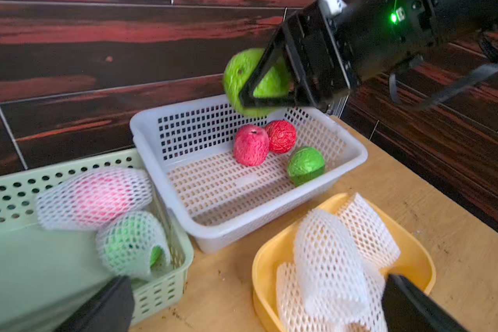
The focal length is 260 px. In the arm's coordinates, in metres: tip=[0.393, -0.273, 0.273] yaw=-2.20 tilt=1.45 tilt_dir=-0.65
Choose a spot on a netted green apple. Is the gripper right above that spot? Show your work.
Netted green apple: at (128, 244)
Spot straight below the gripper: below the image
Gap right in the image ≈ -0.113 m
Gap up in the image ≈ 0.138 m
Image right, in the arm's axes = (cos(yaw), sin(yaw)) = (cos(-2.20), sin(-2.20)) = (-0.589, -0.808)
Image up, in the arm's axes = (-sin(yaw), cos(yaw)) = (0.808, -0.589)
Move = gap right * image right + gap up * image up = -0.113 * (-0.589, -0.808) + 0.138 * (0.808, -0.589) = (0.178, 0.010) m
Goal = tip + move = (0.393, -0.273) + (0.178, 0.010) = (0.571, -0.263) m
Length of the move = sqrt(0.178^2 + 0.010^2) = 0.178 m
Lined up (within 0.02 m)? 0.178 >= 0.02, so no
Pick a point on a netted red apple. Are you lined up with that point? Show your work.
Netted red apple: at (95, 197)
Spot straight below the gripper: below the image
Gap right in the image ≈ -0.172 m
Gap up in the image ≈ 0.188 m
Image right, in the arm's axes = (cos(yaw), sin(yaw)) = (cos(-2.20), sin(-2.20)) = (-0.589, -0.808)
Image up, in the arm's axes = (-sin(yaw), cos(yaw)) = (0.808, -0.589)
Move = gap right * image right + gap up * image up = -0.172 * (-0.589, -0.808) + 0.188 * (0.808, -0.589) = (0.253, 0.028) m
Goal = tip + move = (0.393, -0.273) + (0.253, 0.028) = (0.646, -0.245) m
Length of the move = sqrt(0.253^2 + 0.028^2) = 0.255 m
Lined up (within 0.02 m)? 0.255 >= 0.02, so no
